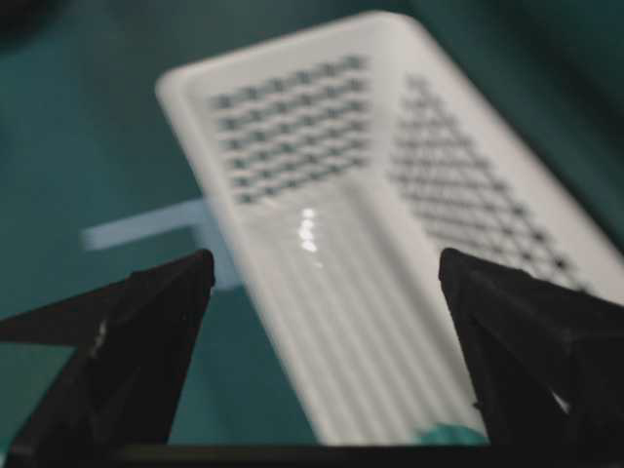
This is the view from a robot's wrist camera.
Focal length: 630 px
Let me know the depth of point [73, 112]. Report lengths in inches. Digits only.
18.7
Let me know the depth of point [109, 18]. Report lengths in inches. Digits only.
21.1
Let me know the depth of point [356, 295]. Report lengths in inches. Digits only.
15.1
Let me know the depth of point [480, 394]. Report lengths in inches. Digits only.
5.2
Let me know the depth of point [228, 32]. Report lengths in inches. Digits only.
20.7
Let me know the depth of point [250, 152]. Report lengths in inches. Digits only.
14.5
